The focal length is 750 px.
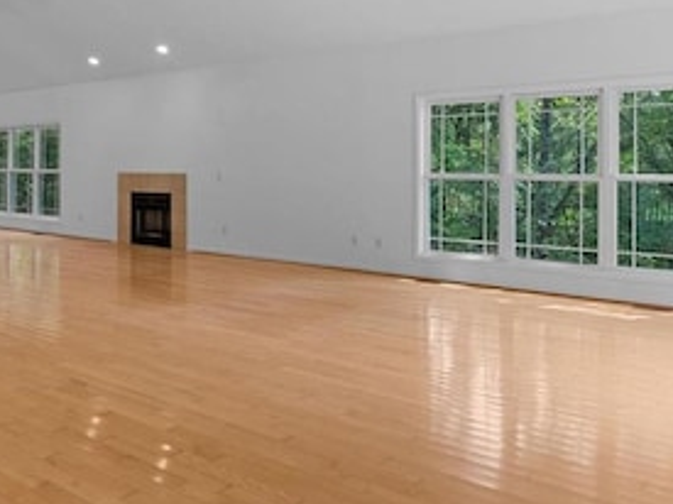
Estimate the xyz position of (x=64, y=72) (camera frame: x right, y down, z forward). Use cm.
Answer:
(-417, -275, 1078)

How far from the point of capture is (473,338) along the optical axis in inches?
224

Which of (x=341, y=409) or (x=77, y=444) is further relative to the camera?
(x=341, y=409)

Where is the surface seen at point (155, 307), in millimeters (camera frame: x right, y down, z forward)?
(-1546, 471, 6279)

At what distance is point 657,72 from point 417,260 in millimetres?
2825

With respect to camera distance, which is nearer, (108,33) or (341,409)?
(341,409)

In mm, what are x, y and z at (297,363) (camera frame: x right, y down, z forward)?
(-275, 670, 4783)

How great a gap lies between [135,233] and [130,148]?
1285 millimetres

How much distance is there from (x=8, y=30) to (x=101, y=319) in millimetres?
6041

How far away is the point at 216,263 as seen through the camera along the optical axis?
911 centimetres

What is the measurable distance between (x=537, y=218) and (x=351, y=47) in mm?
2661

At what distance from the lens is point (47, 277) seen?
745cm

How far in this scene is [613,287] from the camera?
7.45m

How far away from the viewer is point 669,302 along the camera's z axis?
7242mm

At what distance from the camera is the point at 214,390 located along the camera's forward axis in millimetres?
4106

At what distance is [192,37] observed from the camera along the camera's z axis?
29.0ft

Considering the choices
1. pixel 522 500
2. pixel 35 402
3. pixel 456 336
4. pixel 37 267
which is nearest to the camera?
pixel 522 500

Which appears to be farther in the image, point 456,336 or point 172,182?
point 172,182

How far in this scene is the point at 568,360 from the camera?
5.25m

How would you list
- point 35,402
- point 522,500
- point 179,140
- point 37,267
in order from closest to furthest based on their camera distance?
point 522,500 → point 35,402 → point 37,267 → point 179,140

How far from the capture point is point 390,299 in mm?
7036

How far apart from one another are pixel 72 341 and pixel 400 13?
15.2 ft

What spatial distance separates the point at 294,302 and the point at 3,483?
13.5 feet
